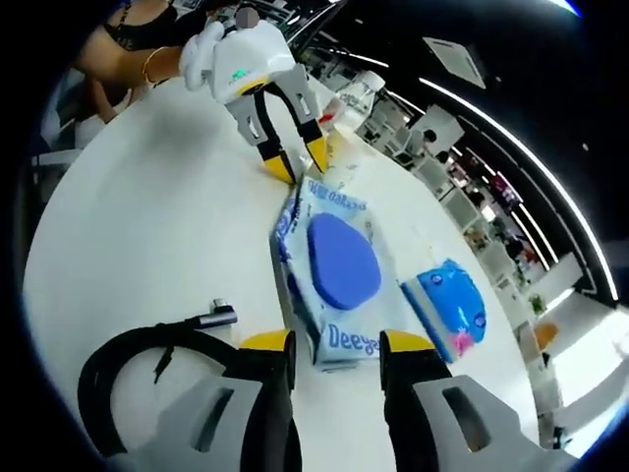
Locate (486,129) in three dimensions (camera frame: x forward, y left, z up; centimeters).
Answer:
(302.0, -324.3, 233.0)

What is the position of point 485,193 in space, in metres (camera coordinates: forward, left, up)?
(2.467, -2.285, 0.702)

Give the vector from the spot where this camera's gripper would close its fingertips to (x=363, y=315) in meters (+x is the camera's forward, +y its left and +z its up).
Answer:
(0.043, -0.015, -0.010)

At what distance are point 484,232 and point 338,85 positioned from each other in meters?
2.515

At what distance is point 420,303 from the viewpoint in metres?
0.249

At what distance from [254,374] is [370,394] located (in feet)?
0.394

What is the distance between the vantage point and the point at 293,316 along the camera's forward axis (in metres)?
0.145

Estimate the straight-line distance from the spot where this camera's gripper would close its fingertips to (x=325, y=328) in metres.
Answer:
0.023

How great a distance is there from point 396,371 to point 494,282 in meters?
2.718

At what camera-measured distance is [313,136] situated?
22.3cm

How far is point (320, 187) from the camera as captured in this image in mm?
253

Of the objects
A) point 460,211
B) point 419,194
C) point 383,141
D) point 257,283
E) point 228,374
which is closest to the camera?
point 228,374

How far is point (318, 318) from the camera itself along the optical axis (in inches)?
5.71

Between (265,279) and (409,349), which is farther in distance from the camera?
(265,279)

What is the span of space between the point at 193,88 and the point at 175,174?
0.083 meters

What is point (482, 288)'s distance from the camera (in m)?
0.593

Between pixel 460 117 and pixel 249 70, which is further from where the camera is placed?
pixel 460 117

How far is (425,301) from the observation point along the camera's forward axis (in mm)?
250

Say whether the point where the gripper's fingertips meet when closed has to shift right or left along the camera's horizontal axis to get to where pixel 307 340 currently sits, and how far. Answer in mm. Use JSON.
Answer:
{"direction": "left", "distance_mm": 30}

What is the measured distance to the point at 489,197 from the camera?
2.416 meters

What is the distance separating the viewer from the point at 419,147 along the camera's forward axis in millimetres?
2747

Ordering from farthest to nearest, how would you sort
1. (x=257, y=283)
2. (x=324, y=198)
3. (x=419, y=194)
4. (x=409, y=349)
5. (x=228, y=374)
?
1. (x=419, y=194)
2. (x=324, y=198)
3. (x=257, y=283)
4. (x=409, y=349)
5. (x=228, y=374)

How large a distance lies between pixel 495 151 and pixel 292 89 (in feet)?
16.493

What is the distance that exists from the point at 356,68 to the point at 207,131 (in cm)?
573.8

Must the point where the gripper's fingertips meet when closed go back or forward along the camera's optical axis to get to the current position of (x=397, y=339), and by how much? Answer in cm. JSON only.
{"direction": "back", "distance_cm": 3.5}

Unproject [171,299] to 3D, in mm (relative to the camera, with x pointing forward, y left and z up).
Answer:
(95, 99, -36)

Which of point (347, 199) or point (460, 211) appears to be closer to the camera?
point (347, 199)
